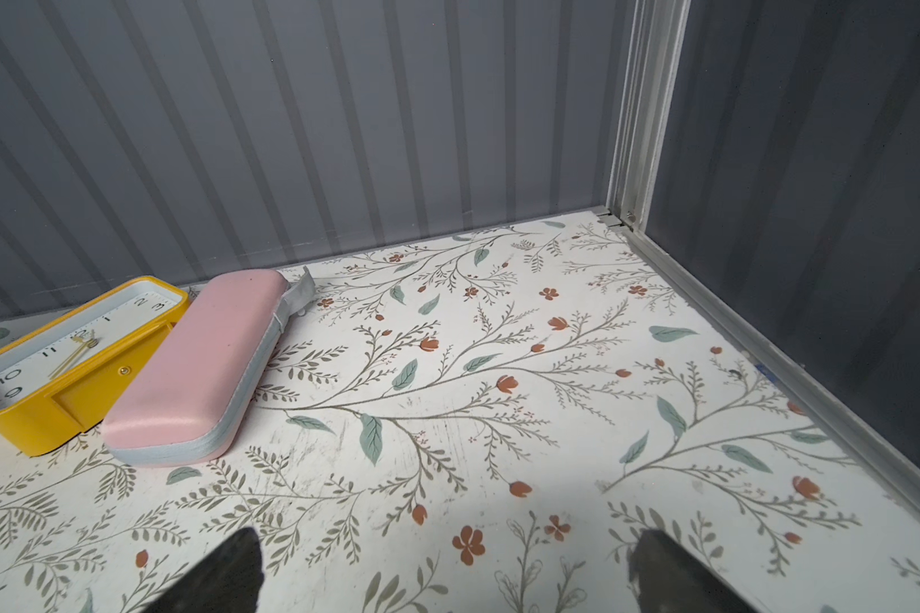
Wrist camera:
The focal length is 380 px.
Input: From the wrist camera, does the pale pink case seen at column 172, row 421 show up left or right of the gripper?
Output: left
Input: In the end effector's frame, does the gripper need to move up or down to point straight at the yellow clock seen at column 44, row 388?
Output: down
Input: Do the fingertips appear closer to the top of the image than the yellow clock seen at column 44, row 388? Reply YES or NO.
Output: NO
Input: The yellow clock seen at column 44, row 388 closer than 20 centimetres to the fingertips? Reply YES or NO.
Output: NO
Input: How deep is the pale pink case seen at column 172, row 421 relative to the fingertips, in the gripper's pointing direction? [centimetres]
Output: 12.0
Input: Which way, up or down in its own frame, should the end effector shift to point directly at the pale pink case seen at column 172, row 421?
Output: down
